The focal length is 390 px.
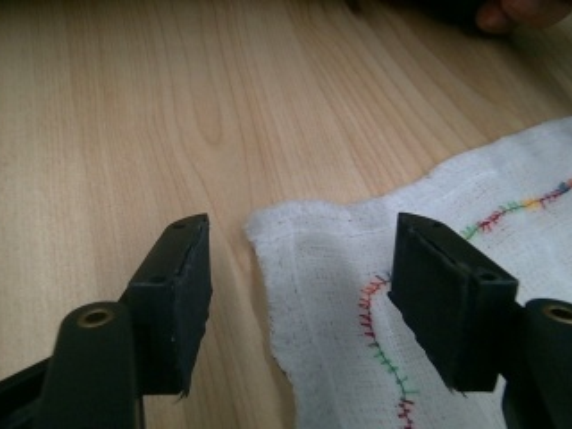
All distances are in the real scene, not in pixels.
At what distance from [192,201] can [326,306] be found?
2.12 inches

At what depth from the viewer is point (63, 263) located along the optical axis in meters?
0.11

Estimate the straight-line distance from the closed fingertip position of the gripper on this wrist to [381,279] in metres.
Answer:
0.03

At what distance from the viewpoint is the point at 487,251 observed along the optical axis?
0.462ft

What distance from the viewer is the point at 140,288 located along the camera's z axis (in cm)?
6.4

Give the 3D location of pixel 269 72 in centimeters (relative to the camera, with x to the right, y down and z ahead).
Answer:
(-0.7, -5.8, 15.7)

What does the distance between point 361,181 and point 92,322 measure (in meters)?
0.10

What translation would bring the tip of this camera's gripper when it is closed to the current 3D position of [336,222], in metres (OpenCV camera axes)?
(0.013, -0.004, 0.020)

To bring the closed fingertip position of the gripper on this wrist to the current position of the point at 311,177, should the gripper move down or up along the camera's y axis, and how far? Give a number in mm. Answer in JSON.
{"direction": "up", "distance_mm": 19}

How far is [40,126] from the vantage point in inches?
4.96

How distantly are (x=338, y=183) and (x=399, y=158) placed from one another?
2.9cm

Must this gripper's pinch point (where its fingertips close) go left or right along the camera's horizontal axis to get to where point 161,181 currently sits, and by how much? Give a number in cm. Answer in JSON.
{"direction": "left", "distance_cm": 4.5}

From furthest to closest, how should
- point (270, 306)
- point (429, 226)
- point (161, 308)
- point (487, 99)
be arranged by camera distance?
point (487, 99), point (270, 306), point (429, 226), point (161, 308)

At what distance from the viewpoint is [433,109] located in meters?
0.17

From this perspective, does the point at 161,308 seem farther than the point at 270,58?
No

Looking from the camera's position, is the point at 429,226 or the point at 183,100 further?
the point at 183,100

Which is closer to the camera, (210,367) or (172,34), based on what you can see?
(210,367)

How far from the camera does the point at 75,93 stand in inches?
5.29

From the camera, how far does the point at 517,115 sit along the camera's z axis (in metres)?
0.18

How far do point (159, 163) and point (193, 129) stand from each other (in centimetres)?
1.8

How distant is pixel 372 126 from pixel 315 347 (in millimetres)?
89

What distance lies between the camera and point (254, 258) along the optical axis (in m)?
0.12

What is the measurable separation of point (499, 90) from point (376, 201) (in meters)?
0.09

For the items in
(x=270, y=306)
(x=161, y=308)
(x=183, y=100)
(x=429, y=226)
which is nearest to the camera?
(x=161, y=308)

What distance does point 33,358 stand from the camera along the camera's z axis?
0.10 m

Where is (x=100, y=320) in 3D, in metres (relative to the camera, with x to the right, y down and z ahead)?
(-0.030, 0.017, 0.062)

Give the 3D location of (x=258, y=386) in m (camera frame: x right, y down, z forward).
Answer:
(-0.008, 0.047, 0.105)
